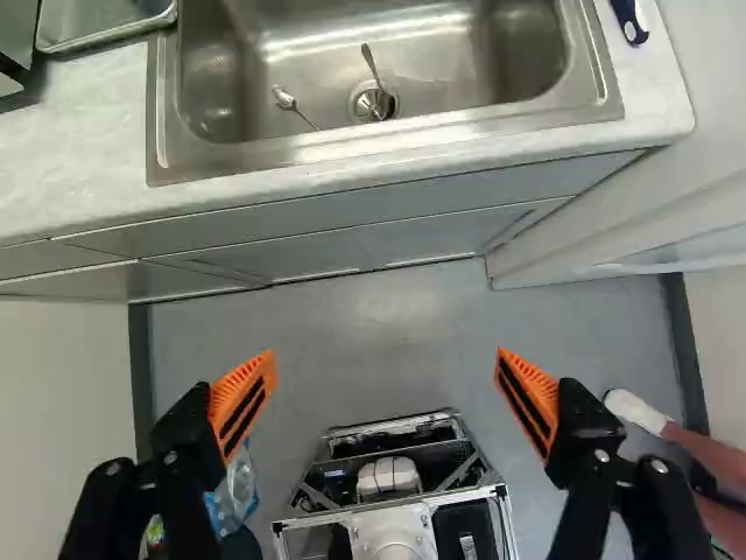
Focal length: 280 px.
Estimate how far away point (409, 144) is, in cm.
35.7
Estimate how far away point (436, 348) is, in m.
1.178
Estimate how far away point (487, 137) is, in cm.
35.2
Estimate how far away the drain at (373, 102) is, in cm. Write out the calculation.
True size ≈ 10.5 cm
Edges: (349, 102), (398, 102)
Size in the image = 398 - 349 = 49 px
Distance from the camera = focal length * true size / size in the image = 280 * 10.5 / 49 = 60.0 cm
